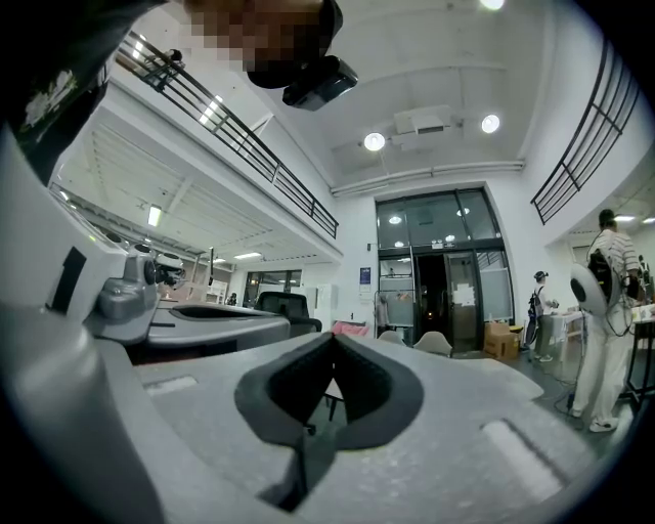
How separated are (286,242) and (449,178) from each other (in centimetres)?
508.6

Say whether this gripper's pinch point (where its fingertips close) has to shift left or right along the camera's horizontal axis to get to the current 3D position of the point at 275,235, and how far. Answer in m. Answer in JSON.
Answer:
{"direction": "left", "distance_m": 1.215}

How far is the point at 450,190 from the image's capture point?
386.9 cm

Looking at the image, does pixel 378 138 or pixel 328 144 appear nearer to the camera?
pixel 378 138

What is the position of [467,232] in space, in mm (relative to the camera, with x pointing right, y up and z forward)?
(3693, 686, 3421)

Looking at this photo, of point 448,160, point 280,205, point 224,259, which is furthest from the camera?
point 224,259

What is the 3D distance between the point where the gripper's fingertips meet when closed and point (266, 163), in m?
3.395

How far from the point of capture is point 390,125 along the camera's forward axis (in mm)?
3384

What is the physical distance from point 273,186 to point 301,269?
130.75 inches

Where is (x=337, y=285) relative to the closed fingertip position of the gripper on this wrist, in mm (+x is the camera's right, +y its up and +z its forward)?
(143, -725, 4251)

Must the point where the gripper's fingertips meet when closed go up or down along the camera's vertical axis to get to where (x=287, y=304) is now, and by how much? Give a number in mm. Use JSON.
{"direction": "down", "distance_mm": 210}

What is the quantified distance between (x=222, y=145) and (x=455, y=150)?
6063mm

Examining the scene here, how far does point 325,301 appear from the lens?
13.040 feet

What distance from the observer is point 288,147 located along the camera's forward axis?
3.184 meters

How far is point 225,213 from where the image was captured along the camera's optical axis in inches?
104.18

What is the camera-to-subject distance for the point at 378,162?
15.261 feet

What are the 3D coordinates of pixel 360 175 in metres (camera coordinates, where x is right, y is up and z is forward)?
(1.010, 2.947, 5.099)

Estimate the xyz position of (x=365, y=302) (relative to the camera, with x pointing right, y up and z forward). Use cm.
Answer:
(86.3, -115.5, 385.6)

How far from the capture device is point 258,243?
348.9cm

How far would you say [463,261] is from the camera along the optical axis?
330.9 centimetres

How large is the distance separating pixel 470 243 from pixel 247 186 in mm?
5077

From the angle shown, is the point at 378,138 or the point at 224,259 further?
the point at 224,259

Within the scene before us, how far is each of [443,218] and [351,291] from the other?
11.125 feet

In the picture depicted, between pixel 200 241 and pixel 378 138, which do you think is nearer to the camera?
pixel 378 138

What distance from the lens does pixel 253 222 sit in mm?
3012

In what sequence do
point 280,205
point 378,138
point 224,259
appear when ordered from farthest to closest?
1. point 224,259
2. point 378,138
3. point 280,205

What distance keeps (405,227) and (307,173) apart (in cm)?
318.2
